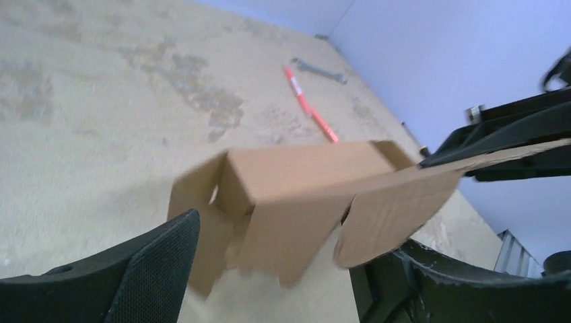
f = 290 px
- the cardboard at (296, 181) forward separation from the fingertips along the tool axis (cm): 6.1
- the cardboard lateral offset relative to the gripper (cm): 1.3 right
